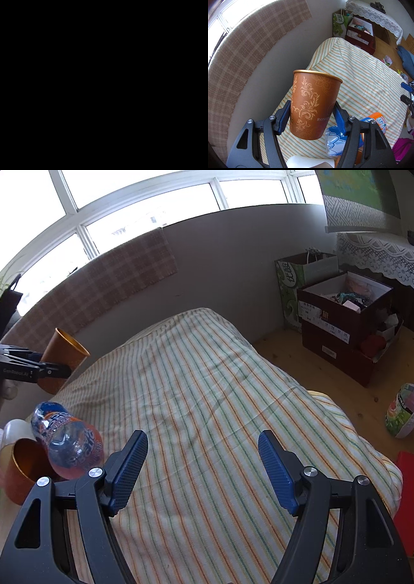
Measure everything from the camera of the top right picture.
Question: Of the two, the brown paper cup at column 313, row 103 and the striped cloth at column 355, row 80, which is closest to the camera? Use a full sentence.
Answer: Between the brown paper cup at column 313, row 103 and the striped cloth at column 355, row 80, the one more in the foreground is the brown paper cup.

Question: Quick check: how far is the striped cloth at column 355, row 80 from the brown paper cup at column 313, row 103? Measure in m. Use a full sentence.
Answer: distance from the striped cloth at column 355, row 80 to the brown paper cup at column 313, row 103 is roughly 0.160 m

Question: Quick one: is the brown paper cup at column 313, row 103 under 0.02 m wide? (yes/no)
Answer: no

